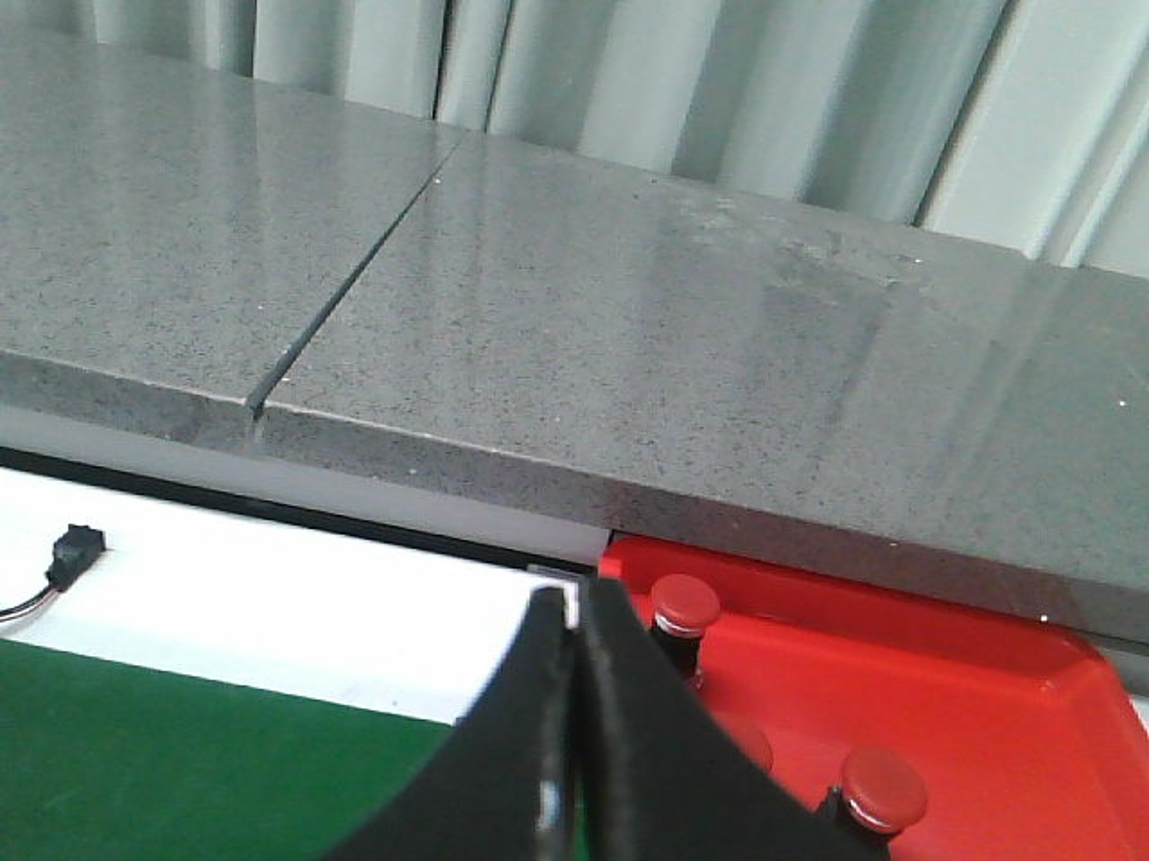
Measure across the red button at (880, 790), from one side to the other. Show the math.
Real size ≈ 3.6 cm
Opposite edges: (855, 816), (908, 763)
Size in the image = √((908 - 855)² + (816 - 763)²) = 75 px
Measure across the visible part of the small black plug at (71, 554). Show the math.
Real size ≈ 3.8 cm
Opposite edges: (49, 580), (94, 529)
Size in the image = √((94 - 49)² + (580 - 529)²) = 68 px
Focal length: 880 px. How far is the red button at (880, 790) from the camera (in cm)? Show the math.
Depth = focal length × real size / size in the image = 880 × 3.6 / 75 = 42.2 cm
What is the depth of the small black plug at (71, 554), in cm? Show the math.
Depth = focal length × real size / size in the image = 880 × 3.8 / 68 = 49.2 cm
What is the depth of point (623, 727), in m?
0.079
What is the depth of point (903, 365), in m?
0.744
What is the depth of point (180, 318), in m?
0.574
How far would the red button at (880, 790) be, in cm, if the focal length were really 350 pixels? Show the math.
Depth = focal length × real size / size in the image = 350 × 3.6 / 75 = 16.8 cm
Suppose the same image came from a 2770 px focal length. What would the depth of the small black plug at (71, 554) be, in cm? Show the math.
Depth = focal length × real size / size in the image = 2770 × 3.8 / 68 = 154.8 cm
